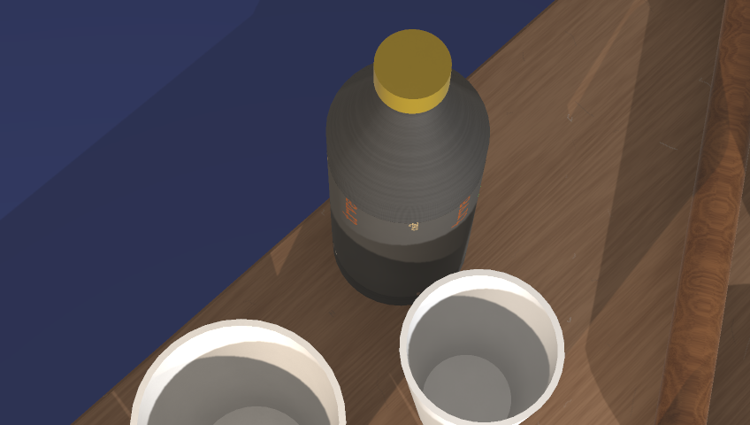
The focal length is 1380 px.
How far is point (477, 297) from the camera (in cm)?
63.0
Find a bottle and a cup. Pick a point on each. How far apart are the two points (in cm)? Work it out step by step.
Bottle: pixel (404, 168), depth ≈ 56.2 cm
Cup: pixel (480, 350), depth ≈ 68.5 cm
Gap across the image ≈ 9.5 cm
Depth gap = 68.5 − 56.2 = 12.3 cm
Total distance = √(gap across the image² + depth gap²) = √(9.5² + 12.3²) = 15.5 cm
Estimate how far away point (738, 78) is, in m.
0.726
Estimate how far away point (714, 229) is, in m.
0.695
